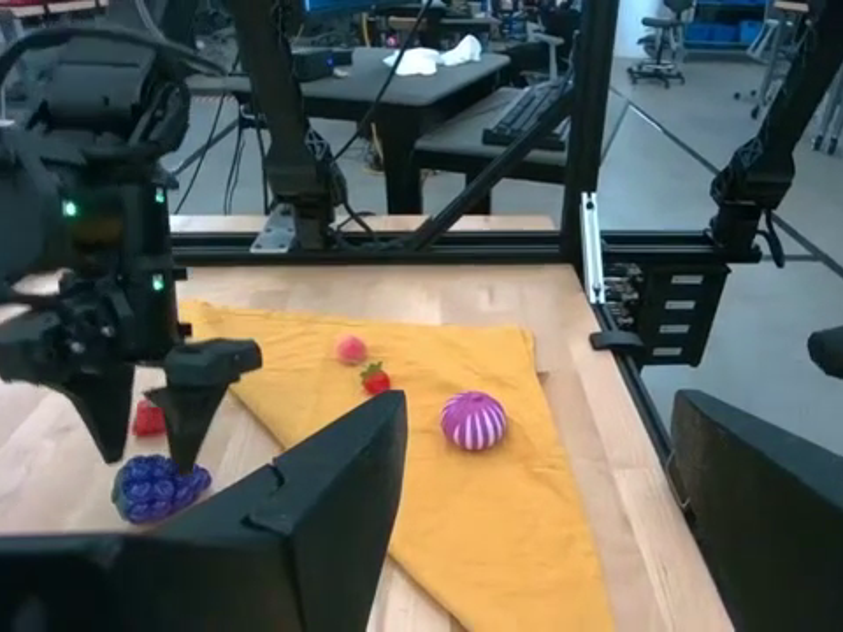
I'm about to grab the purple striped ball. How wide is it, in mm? Approximately 54 mm
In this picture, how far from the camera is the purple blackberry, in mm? Approximately 400 mm
